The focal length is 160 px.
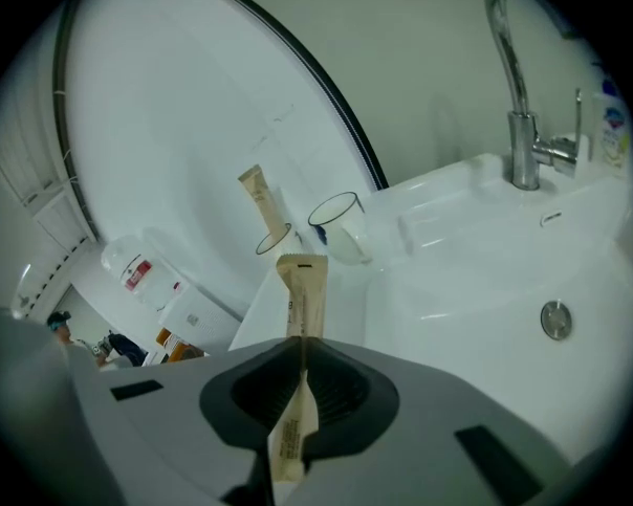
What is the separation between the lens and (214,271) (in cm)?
62.5

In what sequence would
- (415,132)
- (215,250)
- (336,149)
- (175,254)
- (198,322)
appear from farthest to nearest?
1. (198,322)
2. (175,254)
3. (215,250)
4. (415,132)
5. (336,149)

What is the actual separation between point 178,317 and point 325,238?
36.52 inches

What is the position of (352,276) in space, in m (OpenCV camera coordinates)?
(0.054, 0.035, 0.234)

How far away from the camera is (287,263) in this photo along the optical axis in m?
0.11

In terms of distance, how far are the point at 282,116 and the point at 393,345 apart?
35.6cm

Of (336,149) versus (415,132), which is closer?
(336,149)

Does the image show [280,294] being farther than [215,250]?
No

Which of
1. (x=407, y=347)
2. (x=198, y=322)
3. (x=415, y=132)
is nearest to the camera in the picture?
(x=407, y=347)

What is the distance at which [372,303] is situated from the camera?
19.0cm

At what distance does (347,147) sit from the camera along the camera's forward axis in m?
0.22

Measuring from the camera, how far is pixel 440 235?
7.09 inches

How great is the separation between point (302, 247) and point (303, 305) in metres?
0.16

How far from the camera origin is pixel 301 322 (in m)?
0.10

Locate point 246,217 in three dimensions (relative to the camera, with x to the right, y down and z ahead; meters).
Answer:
(-0.173, -0.090, 0.370)

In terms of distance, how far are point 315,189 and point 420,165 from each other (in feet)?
0.89

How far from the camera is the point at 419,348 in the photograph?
175mm

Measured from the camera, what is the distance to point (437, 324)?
184 millimetres

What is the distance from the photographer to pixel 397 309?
0.18m

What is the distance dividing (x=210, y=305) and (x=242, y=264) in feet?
1.76

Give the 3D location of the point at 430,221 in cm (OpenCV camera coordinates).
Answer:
(16.3, -4.6, 20.1)

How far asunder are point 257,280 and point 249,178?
411mm

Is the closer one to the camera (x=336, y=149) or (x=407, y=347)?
(x=407, y=347)
